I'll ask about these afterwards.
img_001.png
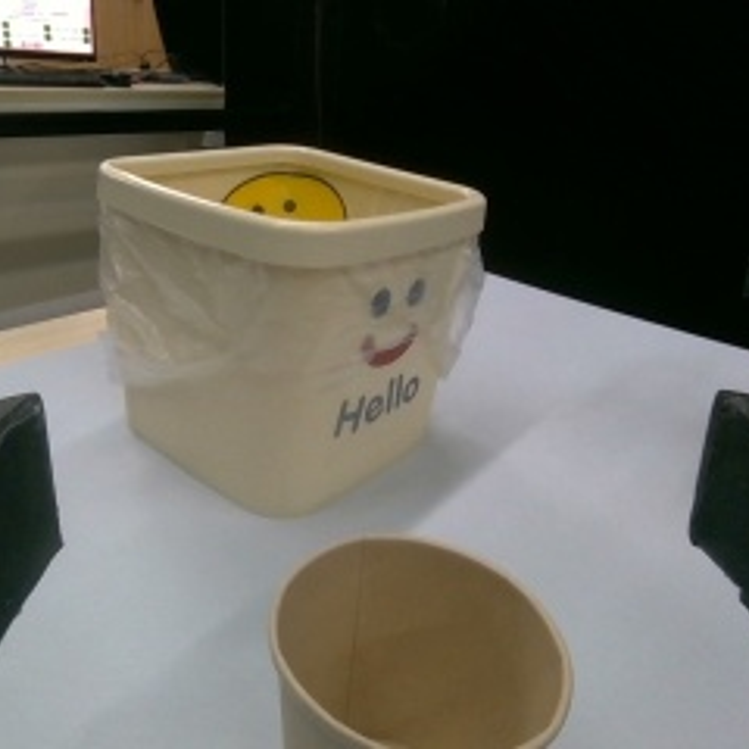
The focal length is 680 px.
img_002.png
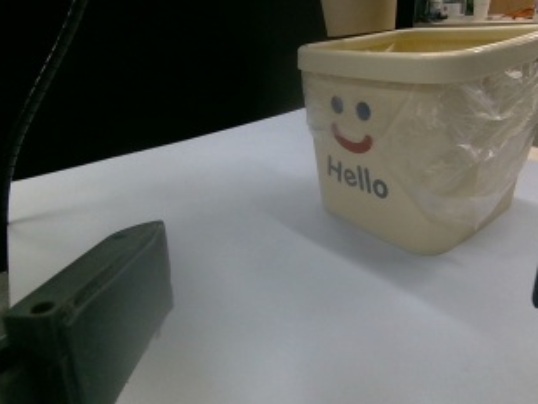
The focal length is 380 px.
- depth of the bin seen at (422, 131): 0.239 m
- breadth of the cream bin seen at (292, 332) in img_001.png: 0.191 m
